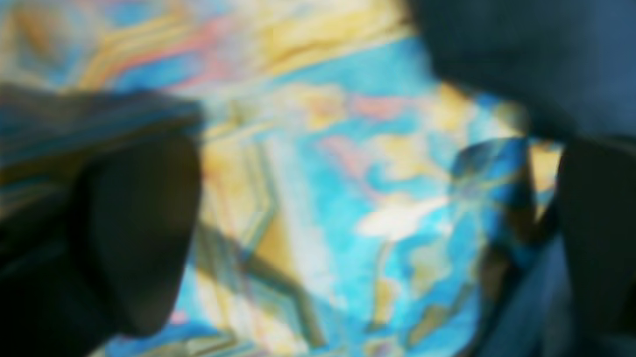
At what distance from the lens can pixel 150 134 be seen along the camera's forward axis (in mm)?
126

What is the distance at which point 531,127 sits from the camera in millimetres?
131

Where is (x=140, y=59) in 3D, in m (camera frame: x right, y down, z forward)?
(-0.042, -0.029, 0.125)

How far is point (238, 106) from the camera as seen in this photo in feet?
0.417

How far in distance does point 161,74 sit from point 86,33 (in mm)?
19

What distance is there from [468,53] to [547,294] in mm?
74

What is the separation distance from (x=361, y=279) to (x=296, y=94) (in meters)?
0.053

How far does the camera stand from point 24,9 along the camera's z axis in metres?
0.123

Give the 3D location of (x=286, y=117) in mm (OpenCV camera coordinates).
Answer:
(-7, -16, 128)

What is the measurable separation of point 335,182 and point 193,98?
0.041 metres

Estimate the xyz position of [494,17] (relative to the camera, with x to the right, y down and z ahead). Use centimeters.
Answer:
(4.9, -4.5, 12.8)

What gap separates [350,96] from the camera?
128 millimetres

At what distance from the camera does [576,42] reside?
12.8cm

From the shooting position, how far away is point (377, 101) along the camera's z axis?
12.9cm

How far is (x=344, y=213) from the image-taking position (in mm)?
130

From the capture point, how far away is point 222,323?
13.0 cm

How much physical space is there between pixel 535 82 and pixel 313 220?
2.93 inches

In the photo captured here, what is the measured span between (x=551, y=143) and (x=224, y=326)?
10.5 cm
